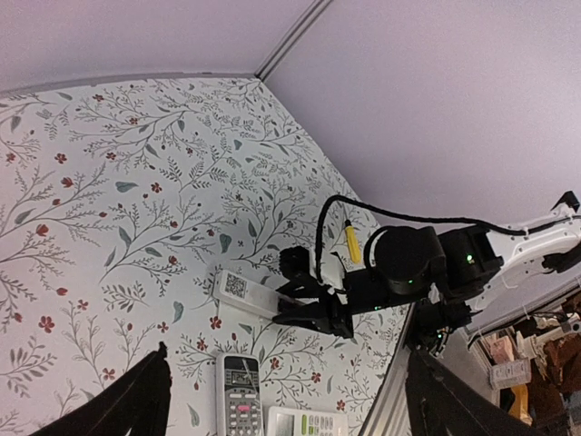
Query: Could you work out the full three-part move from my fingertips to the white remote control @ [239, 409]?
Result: 5.4 cm to the left, 23.1 cm down, 10.9 cm forward
